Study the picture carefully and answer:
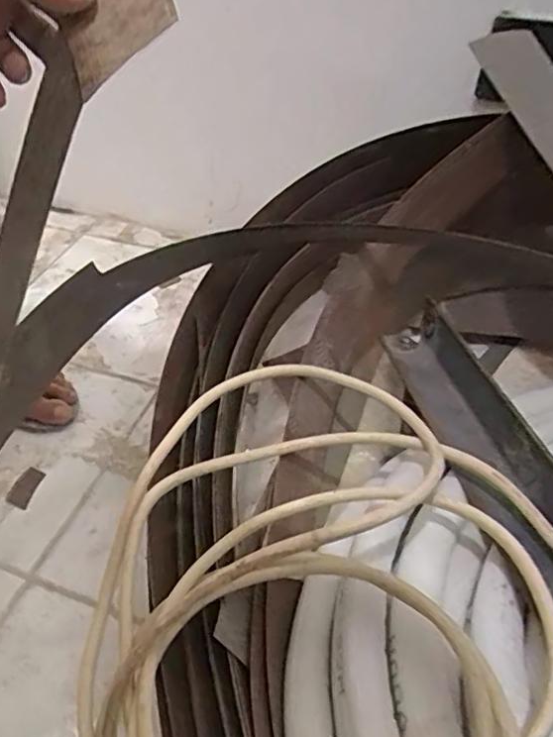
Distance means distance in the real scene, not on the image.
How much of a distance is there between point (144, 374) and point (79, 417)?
0.11m

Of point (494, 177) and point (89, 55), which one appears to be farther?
point (494, 177)

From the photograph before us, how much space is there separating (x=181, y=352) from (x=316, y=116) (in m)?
0.38

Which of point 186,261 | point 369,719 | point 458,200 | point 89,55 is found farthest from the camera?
point 458,200

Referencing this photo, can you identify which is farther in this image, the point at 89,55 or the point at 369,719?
the point at 89,55

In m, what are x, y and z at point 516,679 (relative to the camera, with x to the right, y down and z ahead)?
(0.156, 0.207, 0.392)

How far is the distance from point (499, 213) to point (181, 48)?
550 millimetres

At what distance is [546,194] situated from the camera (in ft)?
2.25

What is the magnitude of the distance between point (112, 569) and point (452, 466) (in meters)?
0.28

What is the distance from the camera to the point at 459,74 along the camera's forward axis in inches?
30.57

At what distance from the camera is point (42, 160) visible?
413mm

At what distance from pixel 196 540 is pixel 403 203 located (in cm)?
61.6

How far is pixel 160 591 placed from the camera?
1.495ft

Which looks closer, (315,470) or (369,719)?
(369,719)

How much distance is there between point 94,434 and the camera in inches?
29.14

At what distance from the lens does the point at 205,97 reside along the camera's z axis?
98.8 centimetres

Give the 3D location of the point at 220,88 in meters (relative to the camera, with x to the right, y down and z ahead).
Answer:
(-0.088, -0.398, 0.961)

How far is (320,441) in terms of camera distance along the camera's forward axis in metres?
0.52

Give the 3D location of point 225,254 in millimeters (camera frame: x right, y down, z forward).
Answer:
(-57, -113, 664)

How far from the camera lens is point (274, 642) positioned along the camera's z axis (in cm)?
42.9

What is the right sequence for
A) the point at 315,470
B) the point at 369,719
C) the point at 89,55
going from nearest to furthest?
the point at 369,719, the point at 89,55, the point at 315,470

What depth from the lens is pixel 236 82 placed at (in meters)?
0.94

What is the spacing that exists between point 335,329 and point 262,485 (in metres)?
0.17
